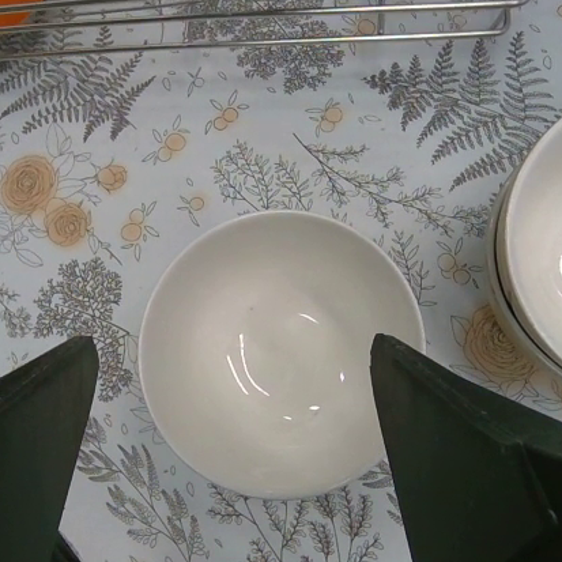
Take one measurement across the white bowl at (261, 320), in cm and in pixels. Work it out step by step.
Actual size ≈ 11.6 cm
Edges: (223, 484), (329, 219)
Apparent size = √((329 − 223)² + (484 − 219)²) = 285 px
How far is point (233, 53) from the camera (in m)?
0.329
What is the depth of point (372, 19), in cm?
31.6
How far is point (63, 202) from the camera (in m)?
0.327
